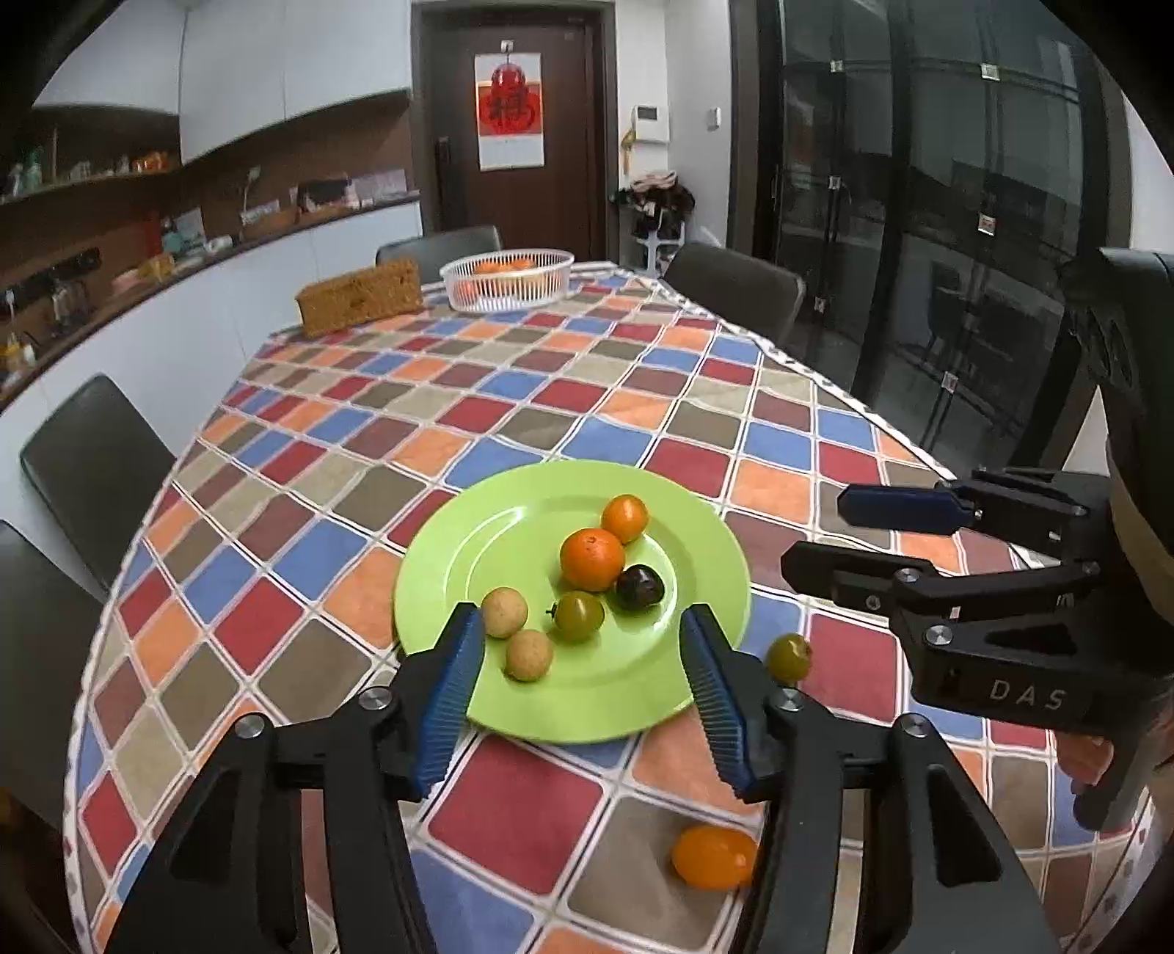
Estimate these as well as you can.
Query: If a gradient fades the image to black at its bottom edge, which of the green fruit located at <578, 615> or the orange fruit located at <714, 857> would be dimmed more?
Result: The orange fruit.
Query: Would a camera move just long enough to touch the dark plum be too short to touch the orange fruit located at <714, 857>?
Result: No.
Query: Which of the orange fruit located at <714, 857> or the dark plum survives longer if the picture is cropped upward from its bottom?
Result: The dark plum.
